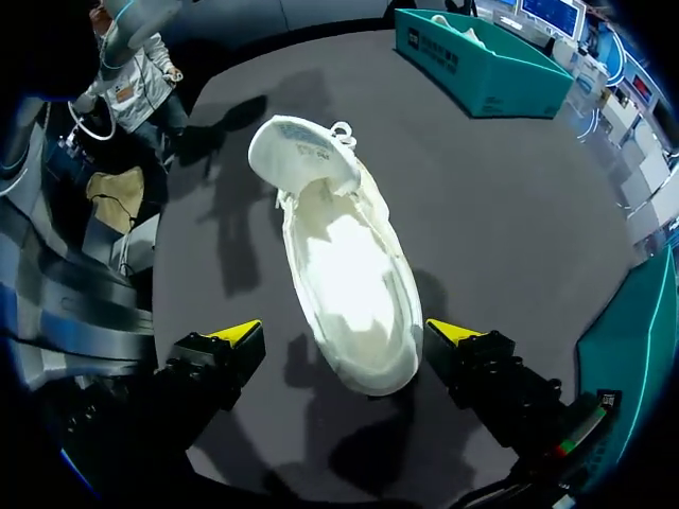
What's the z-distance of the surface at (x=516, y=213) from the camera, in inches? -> The surface at (x=516, y=213) sits about 9.4 in away.
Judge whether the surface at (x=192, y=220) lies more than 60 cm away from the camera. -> no
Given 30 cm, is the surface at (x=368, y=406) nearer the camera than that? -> yes
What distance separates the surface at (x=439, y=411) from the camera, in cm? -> The depth is 17.5 cm.
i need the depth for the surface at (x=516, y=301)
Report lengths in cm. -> About 20.3 cm from the camera.
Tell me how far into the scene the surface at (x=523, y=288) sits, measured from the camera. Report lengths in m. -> 0.205 m.
